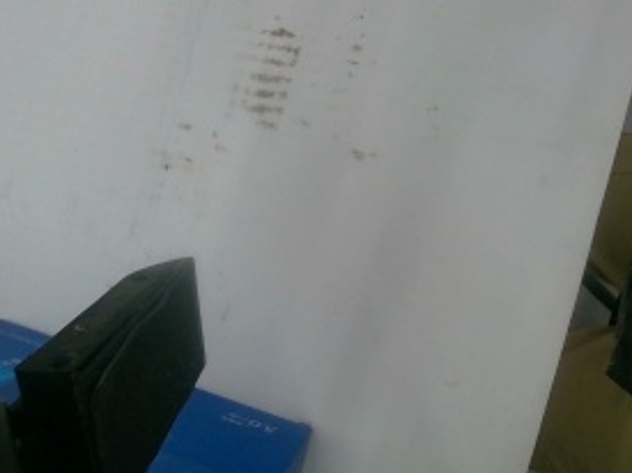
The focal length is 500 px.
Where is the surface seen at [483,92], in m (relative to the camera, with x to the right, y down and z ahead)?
(0.113, -0.097, 0.329)

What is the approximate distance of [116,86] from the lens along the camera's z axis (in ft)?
1.243

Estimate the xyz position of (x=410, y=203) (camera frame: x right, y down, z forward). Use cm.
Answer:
(6.4, -2.2, 33.2)

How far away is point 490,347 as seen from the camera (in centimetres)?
31.5

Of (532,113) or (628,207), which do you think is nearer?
(532,113)

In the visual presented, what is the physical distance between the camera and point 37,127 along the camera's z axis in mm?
388

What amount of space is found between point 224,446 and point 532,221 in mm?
233

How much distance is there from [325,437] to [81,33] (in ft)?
1.121

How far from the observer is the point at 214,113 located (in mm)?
363

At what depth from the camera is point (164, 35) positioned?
0.375m

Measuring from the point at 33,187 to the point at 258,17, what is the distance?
20.7cm

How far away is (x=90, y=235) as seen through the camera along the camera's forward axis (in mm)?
374

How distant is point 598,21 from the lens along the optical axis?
0.319 metres

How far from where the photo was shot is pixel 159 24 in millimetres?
376

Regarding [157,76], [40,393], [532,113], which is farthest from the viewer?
[157,76]

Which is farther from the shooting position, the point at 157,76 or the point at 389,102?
the point at 157,76

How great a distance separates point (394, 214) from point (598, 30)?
0.183 metres
